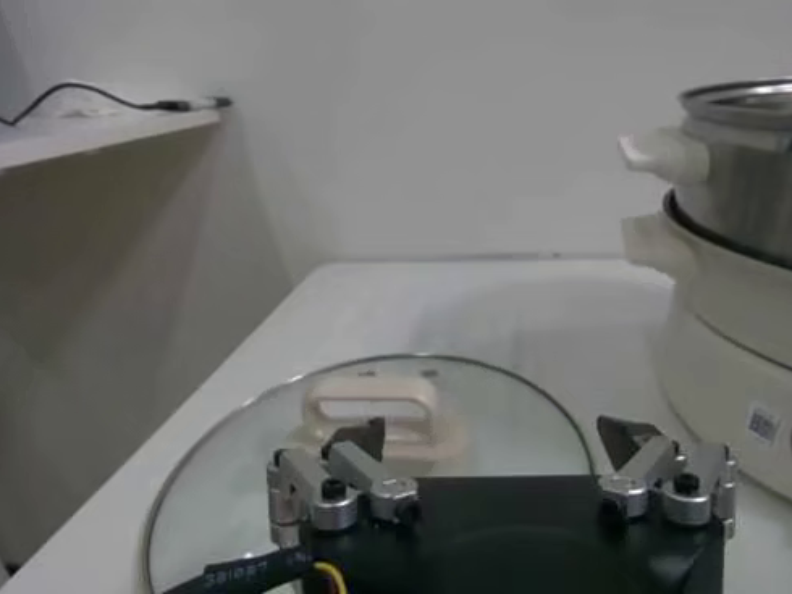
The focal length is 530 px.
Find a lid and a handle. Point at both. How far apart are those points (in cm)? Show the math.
Lid: at (207, 527), depth ≈ 32.5 cm
Handle: at (663, 154), depth ≈ 31.1 cm
Offset across the image ≈ 35.6 cm
Depth offset = 32.5 - 31.1 = 1.4 cm
Total distance = √(offset across the image² + depth offset²) = √(35.6² + 1.4²) = 35.6 cm
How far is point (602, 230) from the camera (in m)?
0.678
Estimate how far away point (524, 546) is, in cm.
13.7
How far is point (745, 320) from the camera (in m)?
0.301
